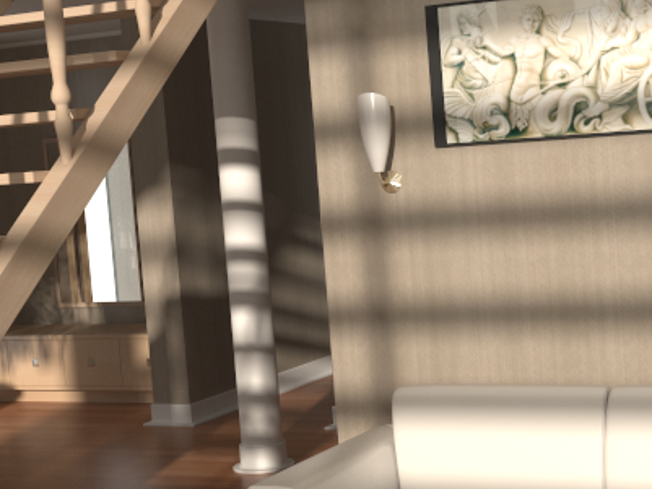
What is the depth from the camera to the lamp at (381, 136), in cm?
502.8
